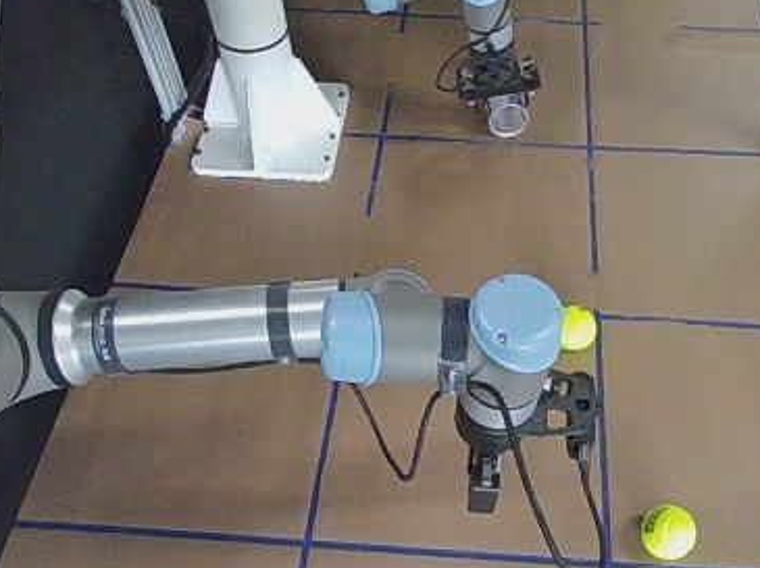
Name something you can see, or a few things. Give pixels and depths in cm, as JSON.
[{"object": "white pedestal column", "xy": [263, 117], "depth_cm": 136.8}]
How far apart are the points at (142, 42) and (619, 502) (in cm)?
108.8
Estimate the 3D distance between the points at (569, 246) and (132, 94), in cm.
88.7
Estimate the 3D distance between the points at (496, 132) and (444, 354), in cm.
95.8
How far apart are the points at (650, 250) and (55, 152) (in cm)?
98.3
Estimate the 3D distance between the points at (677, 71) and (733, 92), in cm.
12.1
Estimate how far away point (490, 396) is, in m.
0.66
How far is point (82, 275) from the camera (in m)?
1.35
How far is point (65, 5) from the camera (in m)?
1.20
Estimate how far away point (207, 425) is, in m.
1.12
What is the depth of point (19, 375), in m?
0.68
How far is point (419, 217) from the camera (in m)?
1.35
